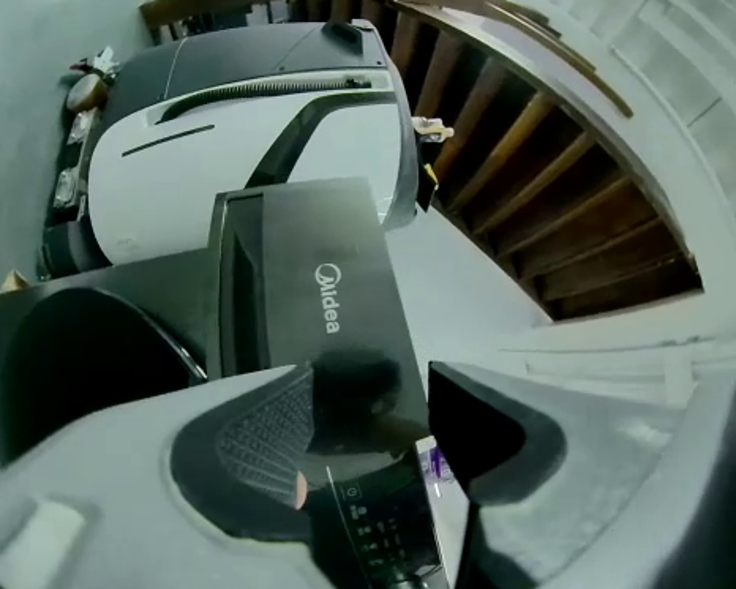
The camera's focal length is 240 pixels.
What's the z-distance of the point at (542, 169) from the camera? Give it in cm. 95.6
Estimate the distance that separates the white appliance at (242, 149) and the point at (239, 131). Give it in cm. 4.4
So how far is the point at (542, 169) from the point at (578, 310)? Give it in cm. 125.9
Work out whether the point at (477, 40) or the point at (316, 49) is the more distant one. point at (477, 40)
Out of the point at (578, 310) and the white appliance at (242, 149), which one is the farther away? point at (578, 310)
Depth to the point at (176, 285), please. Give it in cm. 25.7
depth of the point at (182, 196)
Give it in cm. 38.4
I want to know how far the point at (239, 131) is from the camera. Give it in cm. 39.1
